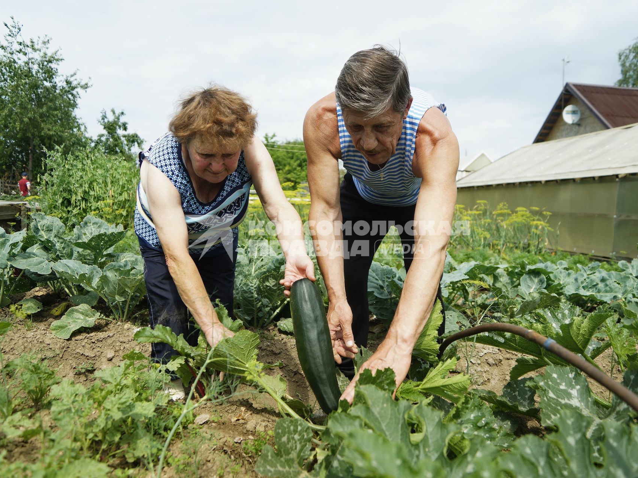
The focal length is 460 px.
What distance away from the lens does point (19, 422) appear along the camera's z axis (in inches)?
56.1

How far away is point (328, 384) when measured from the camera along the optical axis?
2.00 m

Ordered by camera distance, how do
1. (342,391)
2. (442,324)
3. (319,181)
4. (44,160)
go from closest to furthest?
(342,391) < (319,181) < (442,324) < (44,160)

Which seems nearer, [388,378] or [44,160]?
[388,378]

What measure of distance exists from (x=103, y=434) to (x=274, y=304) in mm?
2313

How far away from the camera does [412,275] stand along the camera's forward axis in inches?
81.3

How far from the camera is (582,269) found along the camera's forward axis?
461cm

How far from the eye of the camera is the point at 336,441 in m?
1.48

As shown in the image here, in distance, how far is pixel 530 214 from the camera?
362 inches

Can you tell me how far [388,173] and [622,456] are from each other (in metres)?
1.86

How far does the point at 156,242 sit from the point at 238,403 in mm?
1123

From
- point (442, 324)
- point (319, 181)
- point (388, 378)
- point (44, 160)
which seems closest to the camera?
point (388, 378)

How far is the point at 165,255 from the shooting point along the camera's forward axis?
8.48 feet

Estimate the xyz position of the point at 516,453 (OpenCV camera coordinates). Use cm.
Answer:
(51, 55, 117)

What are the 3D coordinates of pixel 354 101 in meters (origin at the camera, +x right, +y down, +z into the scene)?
(0.15, -0.60, 2.02)

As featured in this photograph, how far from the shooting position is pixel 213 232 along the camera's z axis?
118 inches

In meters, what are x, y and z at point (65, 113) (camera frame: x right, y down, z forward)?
(-16.54, -8.19, 30.35)

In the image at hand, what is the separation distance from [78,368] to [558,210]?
35.2ft

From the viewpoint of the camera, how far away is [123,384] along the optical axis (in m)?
1.78

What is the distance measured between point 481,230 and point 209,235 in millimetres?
6399

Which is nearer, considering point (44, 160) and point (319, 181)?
point (319, 181)

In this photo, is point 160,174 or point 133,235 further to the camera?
point 133,235

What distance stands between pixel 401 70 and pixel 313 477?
1.72m
